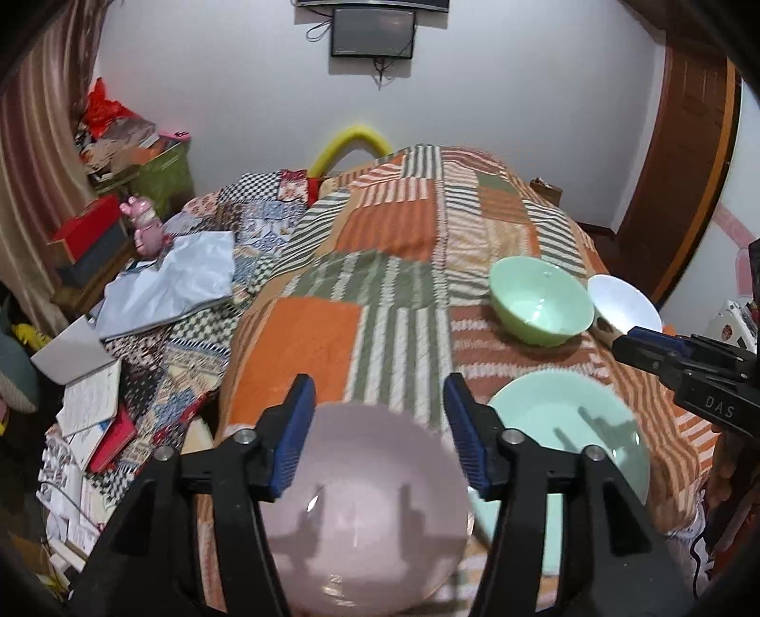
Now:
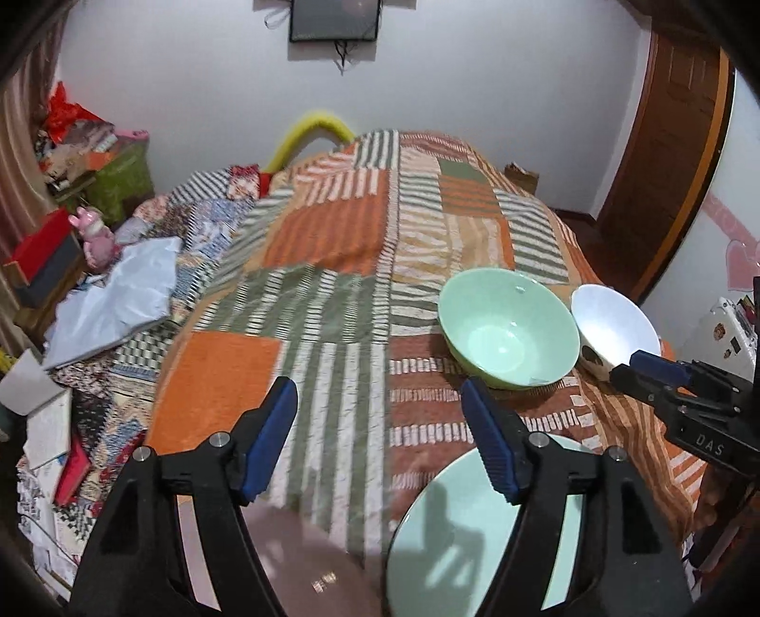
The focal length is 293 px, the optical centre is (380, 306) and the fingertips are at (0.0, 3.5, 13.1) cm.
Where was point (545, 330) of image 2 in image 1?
[568, 304]
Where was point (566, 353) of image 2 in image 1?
[585, 318]
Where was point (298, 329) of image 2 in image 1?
[375, 297]
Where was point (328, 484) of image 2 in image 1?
[410, 407]
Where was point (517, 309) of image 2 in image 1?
[546, 288]
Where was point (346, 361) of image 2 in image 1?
[417, 321]
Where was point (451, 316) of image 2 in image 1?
[498, 288]
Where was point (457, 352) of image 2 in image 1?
[505, 312]
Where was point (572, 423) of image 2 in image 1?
[591, 372]
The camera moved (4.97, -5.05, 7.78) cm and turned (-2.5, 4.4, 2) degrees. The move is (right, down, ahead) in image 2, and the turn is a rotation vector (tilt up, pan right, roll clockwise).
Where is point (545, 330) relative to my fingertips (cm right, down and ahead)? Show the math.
In image 1: (568, 304)
Lens distortion: too large to triangulate
Depth by eye ≈ 27.2 cm
Right of the camera ≈ 17.3 cm
Down from the camera ≈ 2.5 cm
Offset = (right, down, depth) − fingertips = (17.3, 2.5, 27.2) − (0.0, 3.5, 13.1) = (17.3, -1.0, 14.1) cm
Between the fingers? no
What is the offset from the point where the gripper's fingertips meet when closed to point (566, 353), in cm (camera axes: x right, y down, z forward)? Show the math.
In image 1: (585, 318)
Lens distortion: too large to triangulate
Depth by eye ≈ 23.2 cm
Right of the camera ≈ 17.4 cm
Down from the camera ≈ 4.4 cm
Offset = (right, down, depth) − fingertips = (17.4, 4.4, 23.2) − (0.0, 3.5, 13.1) = (17.4, 0.9, 10.1) cm
Between the fingers? no
